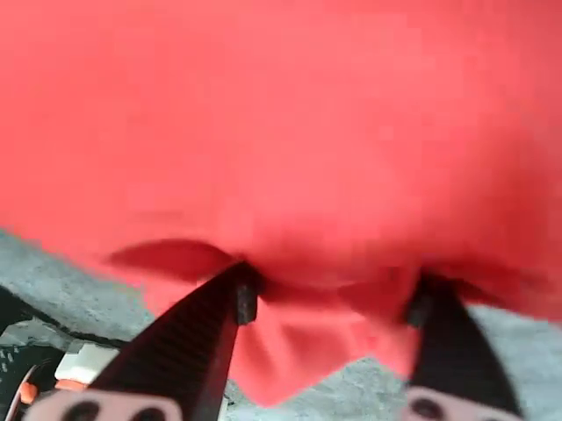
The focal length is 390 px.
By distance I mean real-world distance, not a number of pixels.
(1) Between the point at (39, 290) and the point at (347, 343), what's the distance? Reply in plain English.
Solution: Close to 14.8 centimetres.
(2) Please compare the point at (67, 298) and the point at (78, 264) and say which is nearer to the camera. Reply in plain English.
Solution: the point at (78, 264)
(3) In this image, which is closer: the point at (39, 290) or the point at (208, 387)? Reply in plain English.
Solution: Looks like the point at (208, 387).
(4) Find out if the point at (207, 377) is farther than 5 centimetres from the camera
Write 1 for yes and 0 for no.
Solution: 1
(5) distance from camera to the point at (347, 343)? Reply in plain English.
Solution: I'd say 13.7 centimetres.
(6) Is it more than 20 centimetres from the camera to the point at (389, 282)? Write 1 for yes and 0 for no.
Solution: 0
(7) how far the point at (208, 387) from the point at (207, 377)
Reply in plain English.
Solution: The distance is about 0.2 centimetres.
